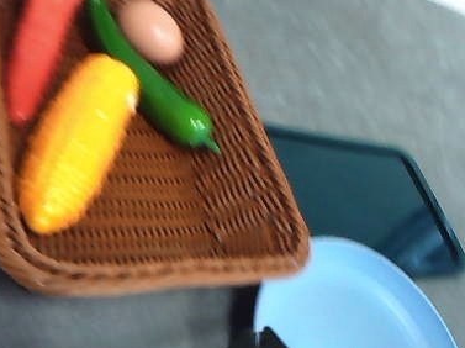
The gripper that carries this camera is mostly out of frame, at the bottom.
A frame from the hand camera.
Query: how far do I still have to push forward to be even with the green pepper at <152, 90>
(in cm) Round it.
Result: 31
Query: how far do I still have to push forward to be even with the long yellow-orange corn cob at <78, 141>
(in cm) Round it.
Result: 21
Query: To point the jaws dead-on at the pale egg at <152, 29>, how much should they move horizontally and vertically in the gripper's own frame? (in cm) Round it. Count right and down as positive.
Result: [-8, -5]
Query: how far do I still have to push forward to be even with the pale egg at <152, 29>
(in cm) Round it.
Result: 35
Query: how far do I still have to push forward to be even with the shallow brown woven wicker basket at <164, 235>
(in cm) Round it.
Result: 24
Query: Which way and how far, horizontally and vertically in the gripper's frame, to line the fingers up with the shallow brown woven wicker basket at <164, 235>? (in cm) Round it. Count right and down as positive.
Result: [-6, 8]
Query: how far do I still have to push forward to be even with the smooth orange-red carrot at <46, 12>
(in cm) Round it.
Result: 28
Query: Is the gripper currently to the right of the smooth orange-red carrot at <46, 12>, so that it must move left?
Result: Yes.
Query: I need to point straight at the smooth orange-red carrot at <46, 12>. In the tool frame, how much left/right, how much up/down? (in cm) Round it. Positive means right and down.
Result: [-14, -6]
